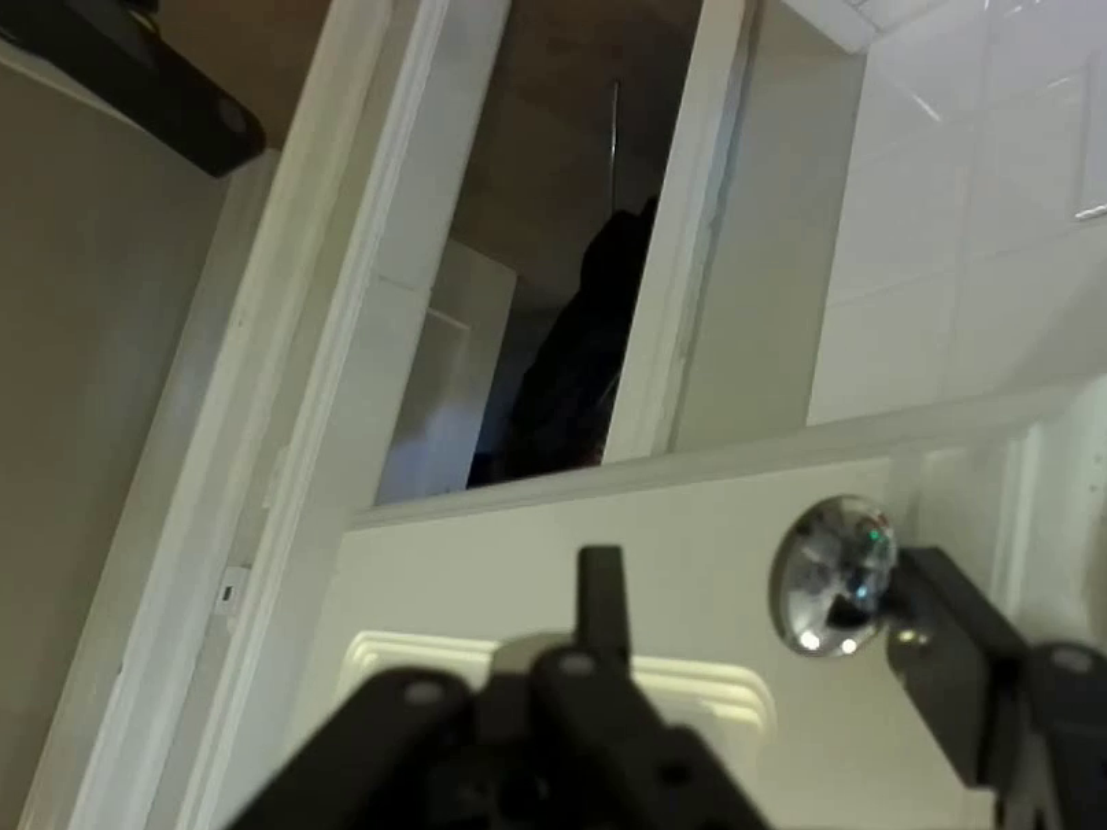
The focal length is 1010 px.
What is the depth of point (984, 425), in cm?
18.9
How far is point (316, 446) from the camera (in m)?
1.648
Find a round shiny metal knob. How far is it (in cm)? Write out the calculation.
Pixel: (840, 546)
Edges: (812, 656), (852, 497)
Span in the image = sqrt((852 - 812)^2 + (656 - 497)^2) = 164 px
Physical span: about 3.1 cm
Distance = focal length * physical span / span in the image = 1010 * 3.1 / 164 = 19.1 cm
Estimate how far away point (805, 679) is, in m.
0.205
